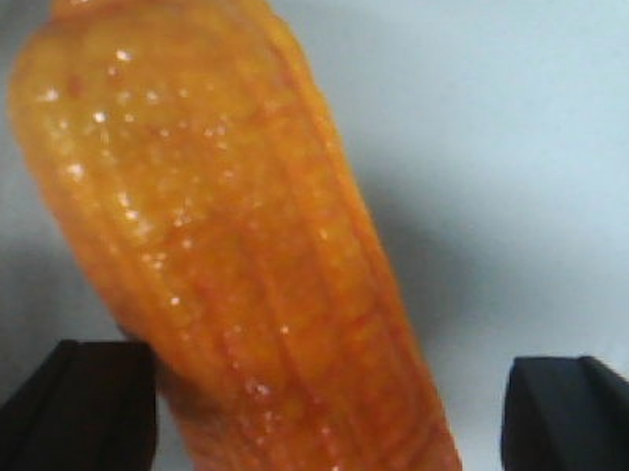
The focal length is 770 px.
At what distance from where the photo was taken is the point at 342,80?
155 mm

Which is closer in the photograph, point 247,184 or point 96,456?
point 96,456

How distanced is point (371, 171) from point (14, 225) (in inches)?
2.71

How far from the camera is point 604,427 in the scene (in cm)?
9.4

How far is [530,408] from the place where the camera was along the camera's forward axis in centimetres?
10.2

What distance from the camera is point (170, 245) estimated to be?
0.110 meters

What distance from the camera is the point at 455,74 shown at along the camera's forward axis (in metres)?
0.163

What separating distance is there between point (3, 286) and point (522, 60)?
0.114 m

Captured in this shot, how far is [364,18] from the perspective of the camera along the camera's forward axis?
155 millimetres

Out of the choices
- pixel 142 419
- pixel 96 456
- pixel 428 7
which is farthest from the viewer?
pixel 428 7

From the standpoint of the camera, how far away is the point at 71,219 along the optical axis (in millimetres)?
114

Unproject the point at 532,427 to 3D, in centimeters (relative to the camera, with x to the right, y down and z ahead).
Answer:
(2.9, 2.5, 10.1)

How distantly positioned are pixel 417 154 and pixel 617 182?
5.0cm

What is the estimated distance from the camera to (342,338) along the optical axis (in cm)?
11.9

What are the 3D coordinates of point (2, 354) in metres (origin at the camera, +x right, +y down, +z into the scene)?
(-0.054, 0.021, 0.137)

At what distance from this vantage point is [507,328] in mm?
171

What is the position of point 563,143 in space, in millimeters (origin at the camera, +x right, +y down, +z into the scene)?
(56, -21, 171)

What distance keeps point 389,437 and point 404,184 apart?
58 millimetres

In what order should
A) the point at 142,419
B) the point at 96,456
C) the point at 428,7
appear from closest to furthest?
the point at 96,456
the point at 142,419
the point at 428,7

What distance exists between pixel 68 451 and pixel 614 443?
63mm

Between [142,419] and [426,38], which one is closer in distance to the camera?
[142,419]

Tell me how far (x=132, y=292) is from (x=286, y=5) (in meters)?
0.068
